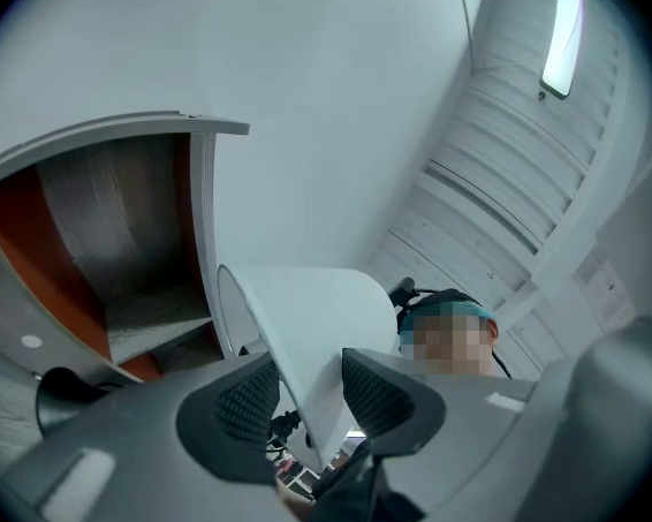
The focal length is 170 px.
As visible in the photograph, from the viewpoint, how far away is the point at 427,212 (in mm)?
1381

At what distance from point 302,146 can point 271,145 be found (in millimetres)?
85

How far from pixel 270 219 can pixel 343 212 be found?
37.8cm

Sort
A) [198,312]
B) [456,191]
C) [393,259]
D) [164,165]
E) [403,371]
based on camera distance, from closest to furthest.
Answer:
[403,371]
[164,165]
[198,312]
[456,191]
[393,259]

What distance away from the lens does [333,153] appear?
453 millimetres

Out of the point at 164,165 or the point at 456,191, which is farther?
the point at 456,191

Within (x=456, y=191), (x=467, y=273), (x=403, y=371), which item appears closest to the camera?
(x=403, y=371)

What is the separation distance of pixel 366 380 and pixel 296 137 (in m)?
0.428

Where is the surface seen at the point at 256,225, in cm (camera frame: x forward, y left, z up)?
(42.1, 17.7, 9.3)

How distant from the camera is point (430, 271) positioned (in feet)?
4.921

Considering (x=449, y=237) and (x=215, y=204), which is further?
(x=449, y=237)

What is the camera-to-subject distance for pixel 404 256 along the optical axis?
63.88 inches

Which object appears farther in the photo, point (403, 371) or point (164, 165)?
point (164, 165)

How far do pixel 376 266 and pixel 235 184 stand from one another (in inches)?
68.15

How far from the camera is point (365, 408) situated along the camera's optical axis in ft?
0.232

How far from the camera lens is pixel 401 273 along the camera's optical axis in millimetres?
1685

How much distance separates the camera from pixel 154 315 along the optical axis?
0.245 meters

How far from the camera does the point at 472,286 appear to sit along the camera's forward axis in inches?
51.08

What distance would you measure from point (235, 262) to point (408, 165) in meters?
1.049

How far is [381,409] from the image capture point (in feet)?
0.200

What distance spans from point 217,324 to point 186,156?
0.296 meters

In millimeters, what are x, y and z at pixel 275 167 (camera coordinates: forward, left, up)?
(352, 109, 209)

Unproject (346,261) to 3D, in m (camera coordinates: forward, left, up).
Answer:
(1.223, -0.142, 0.000)
